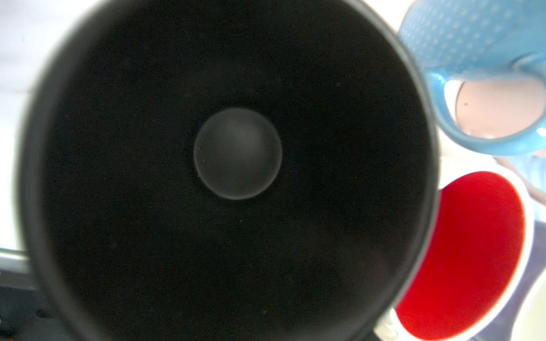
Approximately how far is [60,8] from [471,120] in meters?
0.29

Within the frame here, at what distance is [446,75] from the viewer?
129 millimetres

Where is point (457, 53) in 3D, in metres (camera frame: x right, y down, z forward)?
(0.104, -0.062, 0.113)

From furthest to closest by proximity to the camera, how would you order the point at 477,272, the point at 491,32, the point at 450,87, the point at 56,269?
the point at 450,87 → the point at 477,272 → the point at 491,32 → the point at 56,269

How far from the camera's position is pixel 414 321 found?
4.27 inches

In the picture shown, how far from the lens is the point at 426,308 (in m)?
0.12

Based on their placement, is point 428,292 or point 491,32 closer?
point 491,32

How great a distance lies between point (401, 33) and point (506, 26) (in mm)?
70

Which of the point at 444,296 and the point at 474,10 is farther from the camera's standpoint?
the point at 444,296

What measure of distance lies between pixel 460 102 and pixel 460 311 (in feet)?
0.51

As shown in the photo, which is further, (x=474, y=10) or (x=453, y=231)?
(x=453, y=231)

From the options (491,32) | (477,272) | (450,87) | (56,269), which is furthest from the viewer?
(450,87)

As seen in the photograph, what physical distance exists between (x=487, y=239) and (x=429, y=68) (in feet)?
0.34

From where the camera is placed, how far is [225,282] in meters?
0.07

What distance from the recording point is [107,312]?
45 millimetres

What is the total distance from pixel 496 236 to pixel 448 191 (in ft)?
0.09

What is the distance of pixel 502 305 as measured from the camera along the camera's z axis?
0.10 m

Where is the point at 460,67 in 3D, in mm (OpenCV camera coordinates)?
(110, -57, 117)

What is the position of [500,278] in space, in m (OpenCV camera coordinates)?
(0.119, 0.053, 0.108)

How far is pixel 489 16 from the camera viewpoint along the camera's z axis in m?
0.09

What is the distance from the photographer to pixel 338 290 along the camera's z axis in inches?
2.41

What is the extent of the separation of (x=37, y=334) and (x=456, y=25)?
1.002 feet

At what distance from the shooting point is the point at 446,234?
0.13m
